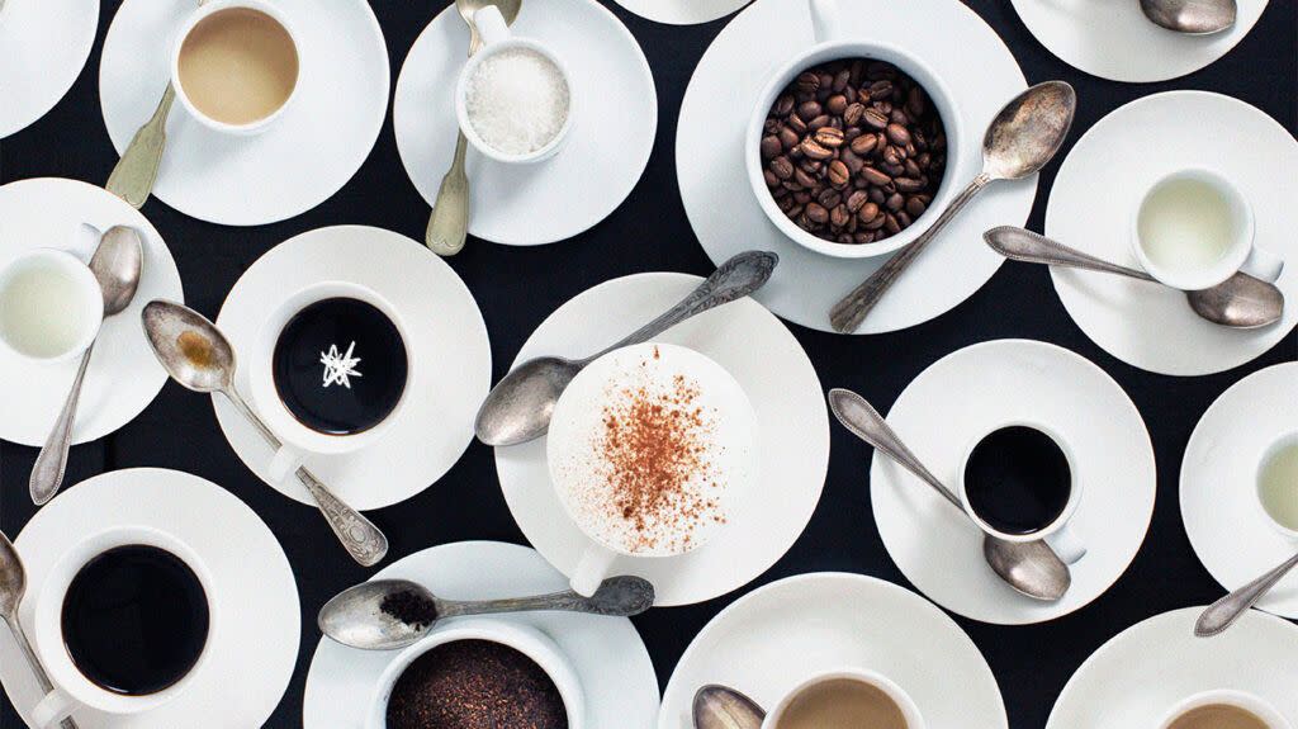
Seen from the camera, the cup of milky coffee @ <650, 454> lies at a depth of 694 millimeters.
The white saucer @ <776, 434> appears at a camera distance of 727 millimeters.
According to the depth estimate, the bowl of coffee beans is 715 millimeters from the camera.
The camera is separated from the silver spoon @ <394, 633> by 730 millimeters.
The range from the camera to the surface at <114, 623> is 751 millimeters.
